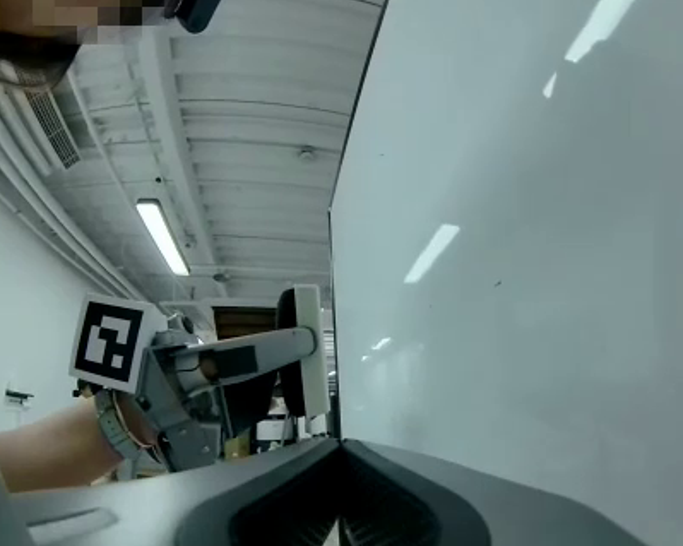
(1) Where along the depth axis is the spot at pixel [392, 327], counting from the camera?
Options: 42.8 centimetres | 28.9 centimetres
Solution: 28.9 centimetres
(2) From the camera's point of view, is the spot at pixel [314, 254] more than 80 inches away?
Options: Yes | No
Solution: Yes
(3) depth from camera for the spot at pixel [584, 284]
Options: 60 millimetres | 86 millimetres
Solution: 86 millimetres
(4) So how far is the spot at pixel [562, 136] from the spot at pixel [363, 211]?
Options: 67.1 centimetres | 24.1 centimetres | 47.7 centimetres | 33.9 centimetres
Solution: 33.9 centimetres
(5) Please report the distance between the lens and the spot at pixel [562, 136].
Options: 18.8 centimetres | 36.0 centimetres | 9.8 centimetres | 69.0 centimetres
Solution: 9.8 centimetres
